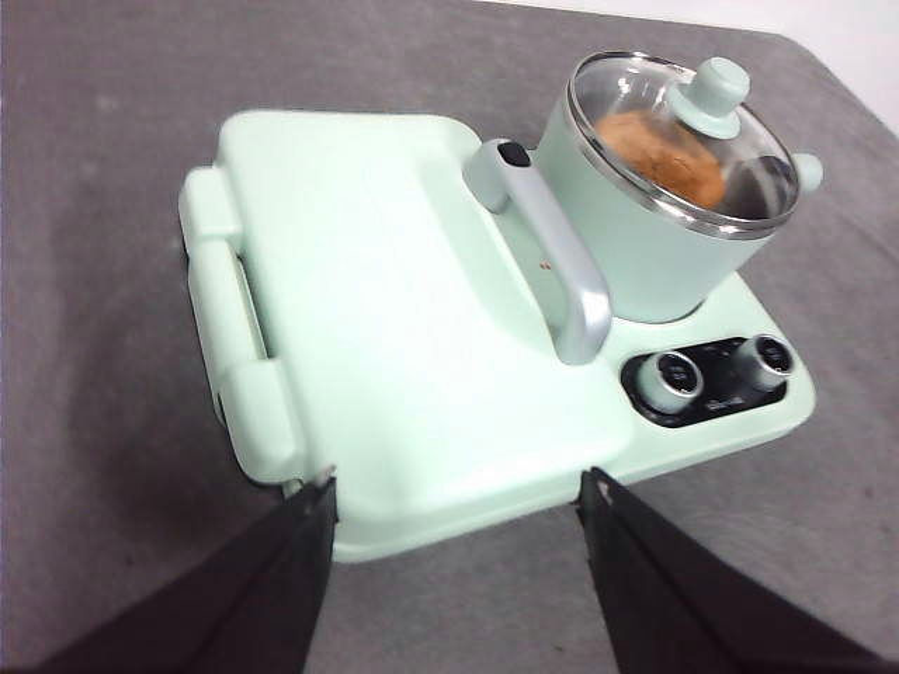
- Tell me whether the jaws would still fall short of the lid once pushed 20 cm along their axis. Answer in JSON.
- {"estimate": true}
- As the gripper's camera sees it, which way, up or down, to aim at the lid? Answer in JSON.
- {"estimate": "up"}
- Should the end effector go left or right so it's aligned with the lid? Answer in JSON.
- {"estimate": "right"}
